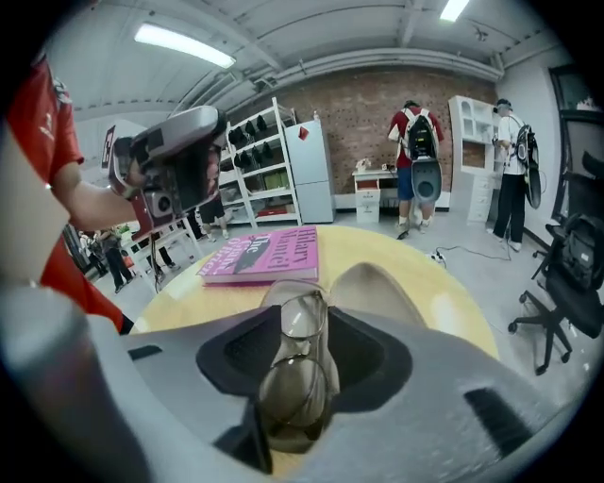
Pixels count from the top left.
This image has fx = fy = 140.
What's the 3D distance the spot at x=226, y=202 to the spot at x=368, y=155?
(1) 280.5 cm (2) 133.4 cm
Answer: 1
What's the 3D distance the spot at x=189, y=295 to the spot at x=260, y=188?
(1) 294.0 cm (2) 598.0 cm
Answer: 1
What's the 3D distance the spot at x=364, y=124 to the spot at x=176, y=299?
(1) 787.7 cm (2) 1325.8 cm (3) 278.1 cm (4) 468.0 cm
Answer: 3
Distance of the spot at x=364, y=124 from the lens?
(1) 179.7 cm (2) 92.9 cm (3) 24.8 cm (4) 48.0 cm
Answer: 1
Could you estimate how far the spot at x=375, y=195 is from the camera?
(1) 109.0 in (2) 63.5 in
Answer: 2
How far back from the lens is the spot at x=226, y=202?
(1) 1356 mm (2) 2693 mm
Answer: 2
